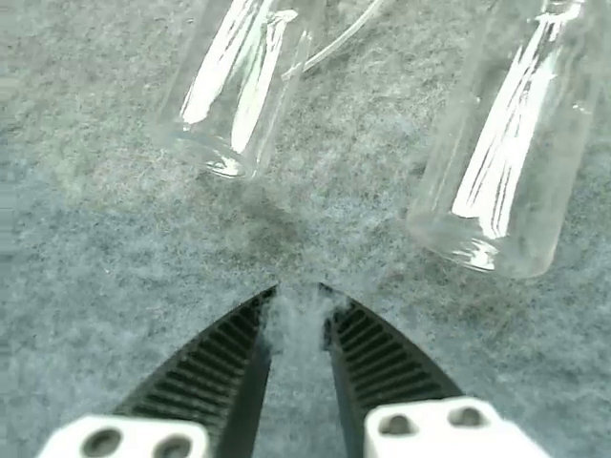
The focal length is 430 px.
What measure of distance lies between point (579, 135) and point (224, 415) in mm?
153

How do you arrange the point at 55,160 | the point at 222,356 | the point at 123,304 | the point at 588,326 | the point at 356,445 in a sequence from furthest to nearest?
the point at 55,160, the point at 123,304, the point at 588,326, the point at 222,356, the point at 356,445

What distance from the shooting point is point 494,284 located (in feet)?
0.48

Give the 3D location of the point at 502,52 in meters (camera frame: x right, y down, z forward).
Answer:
(0.077, -0.070, 0.170)

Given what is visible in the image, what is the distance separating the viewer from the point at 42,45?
0.21 meters

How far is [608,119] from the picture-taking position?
0.16m

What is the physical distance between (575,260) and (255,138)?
0.12 m

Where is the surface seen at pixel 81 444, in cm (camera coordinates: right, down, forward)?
(-3.7, 3.6, 7.1)

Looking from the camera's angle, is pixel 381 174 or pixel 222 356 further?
pixel 381 174

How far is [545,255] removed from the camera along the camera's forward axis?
0.482 feet

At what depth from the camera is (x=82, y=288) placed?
17.0 centimetres

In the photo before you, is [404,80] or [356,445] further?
[404,80]

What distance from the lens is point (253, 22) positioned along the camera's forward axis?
14.7cm

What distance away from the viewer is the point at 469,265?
15.0 cm

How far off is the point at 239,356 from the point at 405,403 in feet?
0.13

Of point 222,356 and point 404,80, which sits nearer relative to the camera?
point 222,356

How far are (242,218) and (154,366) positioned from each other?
63mm

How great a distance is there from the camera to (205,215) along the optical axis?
6.71 inches

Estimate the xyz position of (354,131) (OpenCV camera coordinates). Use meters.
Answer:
(0.019, -0.039, 0.171)

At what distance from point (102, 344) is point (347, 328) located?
0.10 metres

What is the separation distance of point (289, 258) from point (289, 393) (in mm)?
47

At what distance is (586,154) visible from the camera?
6.06 inches

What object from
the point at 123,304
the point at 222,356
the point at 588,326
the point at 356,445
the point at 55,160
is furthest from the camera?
the point at 55,160
